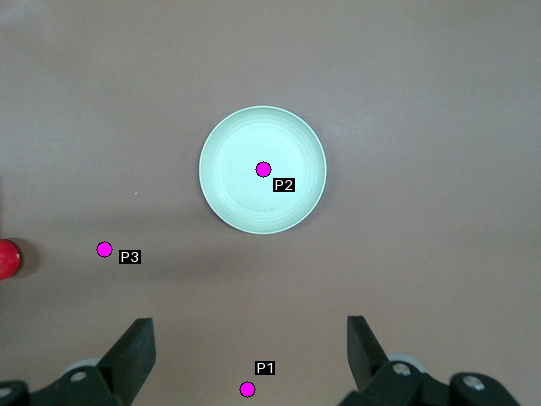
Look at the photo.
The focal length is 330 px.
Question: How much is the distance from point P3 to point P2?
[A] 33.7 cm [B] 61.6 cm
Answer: [A] 33.7 cm

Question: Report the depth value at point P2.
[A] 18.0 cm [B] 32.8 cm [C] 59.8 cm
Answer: [C] 59.8 cm

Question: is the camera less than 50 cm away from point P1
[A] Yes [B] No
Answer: [B] No

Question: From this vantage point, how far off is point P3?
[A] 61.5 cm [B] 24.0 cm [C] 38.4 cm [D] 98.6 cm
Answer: [A] 61.5 cm

